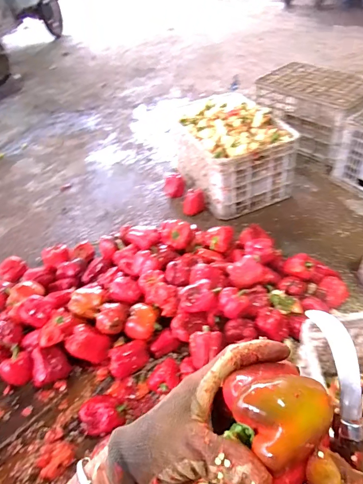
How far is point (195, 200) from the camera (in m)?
1.388
